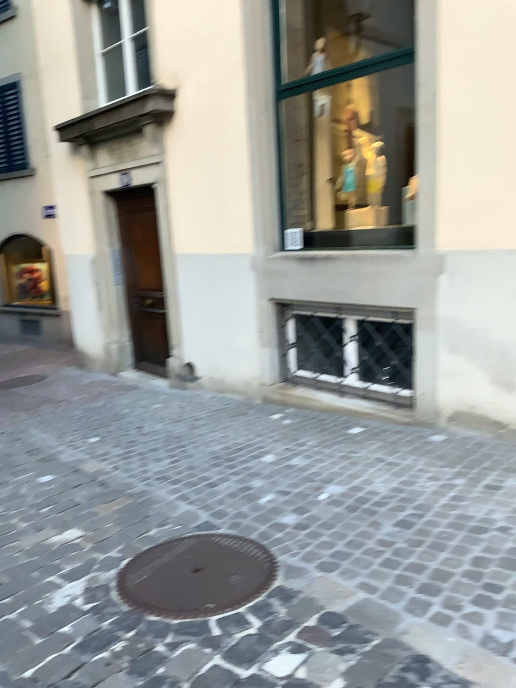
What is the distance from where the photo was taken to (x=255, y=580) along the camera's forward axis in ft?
8.27

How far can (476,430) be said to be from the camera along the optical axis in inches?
154

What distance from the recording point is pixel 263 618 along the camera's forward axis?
7.33ft

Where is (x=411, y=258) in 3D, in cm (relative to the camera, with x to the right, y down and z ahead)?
(108, -55, 400)

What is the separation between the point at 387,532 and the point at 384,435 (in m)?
1.43

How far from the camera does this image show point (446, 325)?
12.8 feet

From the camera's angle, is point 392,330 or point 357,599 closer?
point 357,599

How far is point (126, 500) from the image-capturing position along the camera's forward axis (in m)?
3.50

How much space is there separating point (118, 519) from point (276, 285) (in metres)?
2.48

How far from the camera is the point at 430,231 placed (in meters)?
3.83

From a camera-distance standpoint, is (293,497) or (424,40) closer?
(293,497)

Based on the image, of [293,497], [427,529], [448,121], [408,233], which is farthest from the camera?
[408,233]

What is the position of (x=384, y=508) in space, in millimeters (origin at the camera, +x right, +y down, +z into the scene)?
(676, 909, 3035)

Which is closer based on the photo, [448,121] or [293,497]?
[293,497]

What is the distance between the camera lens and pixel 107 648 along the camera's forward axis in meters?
2.11

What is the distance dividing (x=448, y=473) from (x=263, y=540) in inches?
47.8

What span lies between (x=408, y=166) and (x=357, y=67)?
936mm

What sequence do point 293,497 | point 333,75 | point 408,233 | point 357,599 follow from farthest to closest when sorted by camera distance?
point 333,75
point 408,233
point 293,497
point 357,599

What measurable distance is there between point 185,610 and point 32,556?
1.01 m

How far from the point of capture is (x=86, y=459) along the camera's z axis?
4316mm

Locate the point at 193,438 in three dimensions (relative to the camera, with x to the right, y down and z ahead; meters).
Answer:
(-0.51, 0.82, 4.61)

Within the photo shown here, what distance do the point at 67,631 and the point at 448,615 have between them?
146 centimetres

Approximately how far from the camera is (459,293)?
3.79 meters
